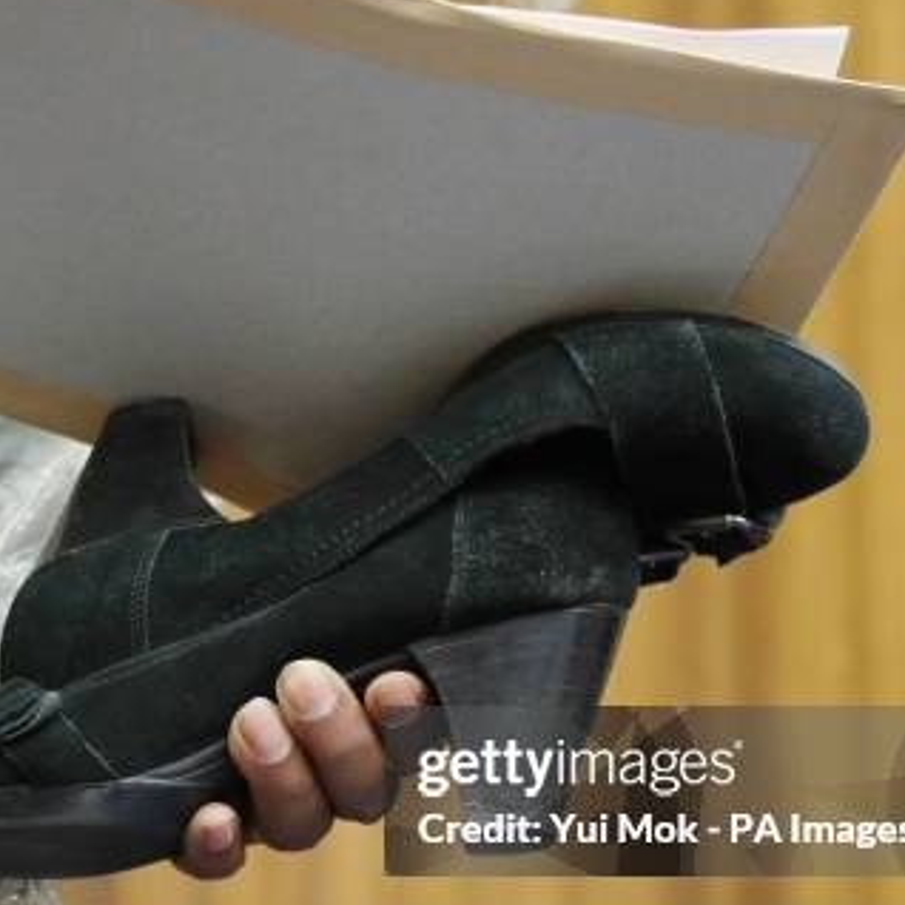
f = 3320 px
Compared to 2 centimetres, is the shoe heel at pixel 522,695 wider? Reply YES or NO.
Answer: YES
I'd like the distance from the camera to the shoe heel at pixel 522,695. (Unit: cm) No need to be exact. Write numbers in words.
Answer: eighty-eight centimetres
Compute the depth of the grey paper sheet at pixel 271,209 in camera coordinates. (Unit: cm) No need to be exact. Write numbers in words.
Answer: ninety-three centimetres
